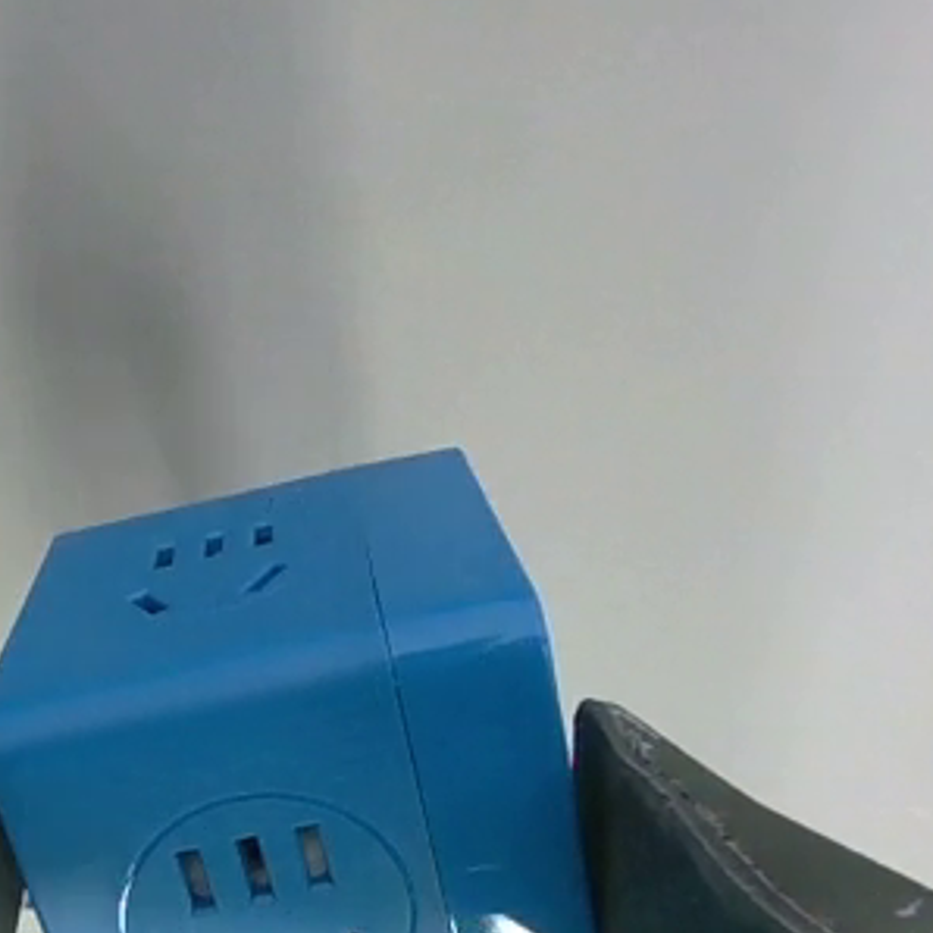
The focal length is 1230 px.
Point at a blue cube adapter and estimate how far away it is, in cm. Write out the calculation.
Pixel: (267, 724)
Edges: (19, 861), (565, 735)
Apparent size = √((565 - 19)² + (861 - 735)²) = 560 px
Actual size ≈ 5.8 cm
Depth = focal length × actual size / apparent size = 1230 × 5.8 / 560 = 12.7 cm
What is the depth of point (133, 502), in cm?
22.8
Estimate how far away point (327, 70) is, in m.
0.208
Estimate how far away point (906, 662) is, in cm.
32.7
